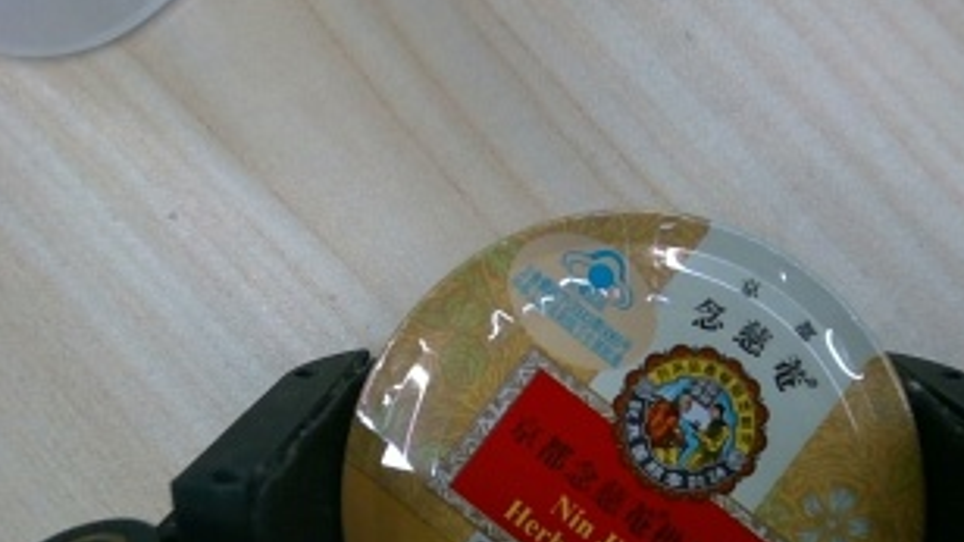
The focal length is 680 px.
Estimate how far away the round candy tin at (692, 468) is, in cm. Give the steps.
Actual size: about 6.1 cm
Endpoints: (348, 468), (918, 468)
Size in pixels = 918 - 348 = 570 px
Depth = focal length * actual size / size in pixels = 680 * 6.1 / 570 = 7.3 cm
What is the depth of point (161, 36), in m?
0.107
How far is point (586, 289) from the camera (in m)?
0.071
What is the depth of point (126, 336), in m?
0.105
